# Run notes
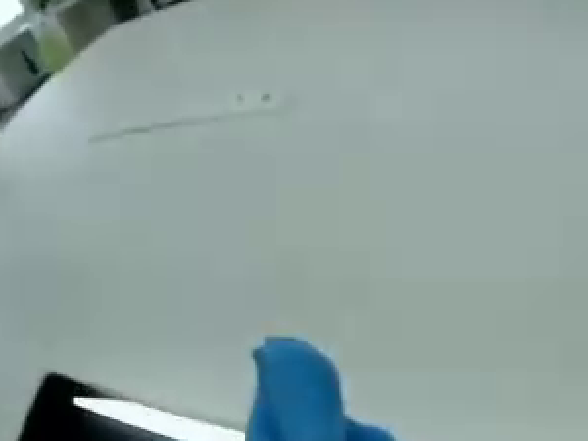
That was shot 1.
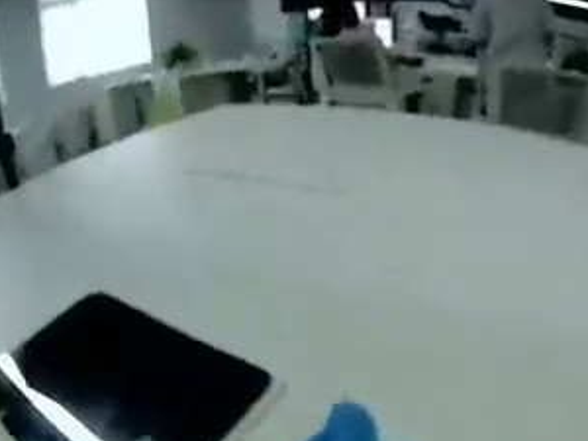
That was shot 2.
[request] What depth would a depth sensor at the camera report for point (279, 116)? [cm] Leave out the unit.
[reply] 110.1
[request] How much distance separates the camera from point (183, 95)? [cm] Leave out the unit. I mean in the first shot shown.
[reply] 53.2
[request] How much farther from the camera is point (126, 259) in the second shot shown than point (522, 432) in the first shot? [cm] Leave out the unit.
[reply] 26.8
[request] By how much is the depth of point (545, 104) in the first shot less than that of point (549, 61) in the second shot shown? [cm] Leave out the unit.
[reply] 159.2
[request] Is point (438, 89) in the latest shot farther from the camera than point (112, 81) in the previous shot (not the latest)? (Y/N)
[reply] Y
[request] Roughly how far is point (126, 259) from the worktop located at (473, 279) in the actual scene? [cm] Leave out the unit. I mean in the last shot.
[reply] 36.7
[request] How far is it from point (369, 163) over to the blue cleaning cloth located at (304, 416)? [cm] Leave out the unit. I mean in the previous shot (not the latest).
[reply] 26.3
